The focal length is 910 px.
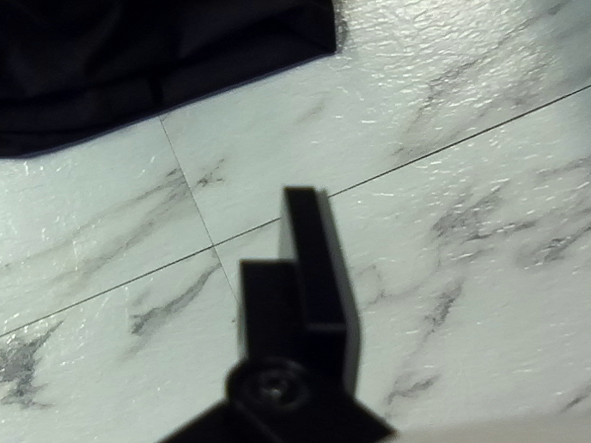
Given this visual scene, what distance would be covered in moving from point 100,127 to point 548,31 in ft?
0.964

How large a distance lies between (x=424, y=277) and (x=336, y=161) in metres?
0.092

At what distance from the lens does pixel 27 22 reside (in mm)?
557

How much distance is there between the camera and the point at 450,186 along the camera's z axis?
0.586m

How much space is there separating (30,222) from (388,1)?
274 millimetres

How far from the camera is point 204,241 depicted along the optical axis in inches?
22.73

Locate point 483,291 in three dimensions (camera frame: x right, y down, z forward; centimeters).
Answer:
(11.5, 4.3, 57.9)

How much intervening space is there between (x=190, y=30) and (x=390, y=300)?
213 mm

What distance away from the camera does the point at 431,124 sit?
58.9 centimetres

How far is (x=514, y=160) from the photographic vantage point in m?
0.588

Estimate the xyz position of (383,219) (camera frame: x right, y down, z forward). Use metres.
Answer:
(0.054, -0.001, 0.582)

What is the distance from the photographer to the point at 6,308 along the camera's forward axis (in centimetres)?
56.9

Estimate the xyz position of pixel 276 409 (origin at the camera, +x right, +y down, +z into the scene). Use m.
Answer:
(-0.002, 0.021, 0.103)

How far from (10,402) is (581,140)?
0.397 meters

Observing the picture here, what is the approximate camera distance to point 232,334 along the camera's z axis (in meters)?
0.572

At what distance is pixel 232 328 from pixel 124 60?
0.184 metres

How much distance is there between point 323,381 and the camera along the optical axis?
4.23 inches

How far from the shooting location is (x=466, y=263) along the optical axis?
1.906 ft
